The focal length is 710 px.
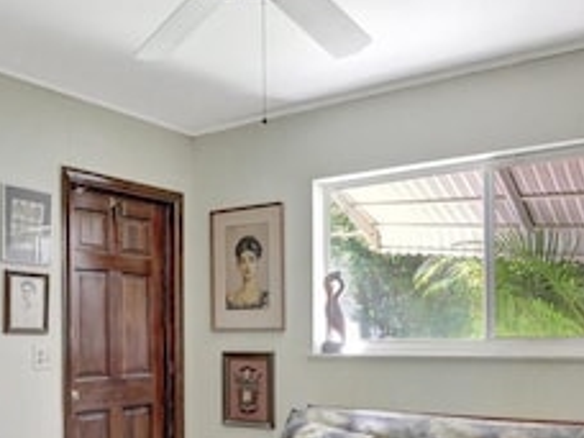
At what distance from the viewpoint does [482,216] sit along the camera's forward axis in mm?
3773

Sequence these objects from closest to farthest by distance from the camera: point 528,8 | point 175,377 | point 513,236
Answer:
point 528,8 < point 513,236 < point 175,377

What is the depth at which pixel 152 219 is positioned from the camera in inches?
174

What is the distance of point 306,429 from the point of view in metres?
3.63

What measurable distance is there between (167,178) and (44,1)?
176 cm

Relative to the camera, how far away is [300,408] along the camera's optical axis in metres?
3.90

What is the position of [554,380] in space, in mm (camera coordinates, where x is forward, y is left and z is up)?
(3368, -1206, -769)

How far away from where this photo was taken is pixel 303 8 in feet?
7.79

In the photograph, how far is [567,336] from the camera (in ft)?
11.3

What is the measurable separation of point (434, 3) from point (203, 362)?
2508 millimetres

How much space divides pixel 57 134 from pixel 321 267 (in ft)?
5.41

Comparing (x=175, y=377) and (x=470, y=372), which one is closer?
(x=470, y=372)

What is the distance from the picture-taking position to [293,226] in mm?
4250

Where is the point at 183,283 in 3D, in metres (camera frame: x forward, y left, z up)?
(4.51, 0.72, -0.43)

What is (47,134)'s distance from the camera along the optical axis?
3.72m

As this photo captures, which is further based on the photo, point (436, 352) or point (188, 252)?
point (188, 252)

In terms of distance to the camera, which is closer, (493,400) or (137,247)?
(493,400)

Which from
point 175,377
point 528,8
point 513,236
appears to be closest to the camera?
point 528,8

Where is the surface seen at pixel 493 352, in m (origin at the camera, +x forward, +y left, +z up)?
(3.54, -0.97, -0.67)

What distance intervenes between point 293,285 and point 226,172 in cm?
89

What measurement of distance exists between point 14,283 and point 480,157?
95.0 inches

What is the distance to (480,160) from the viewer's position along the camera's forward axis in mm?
3760

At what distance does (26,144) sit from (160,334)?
1.46 meters
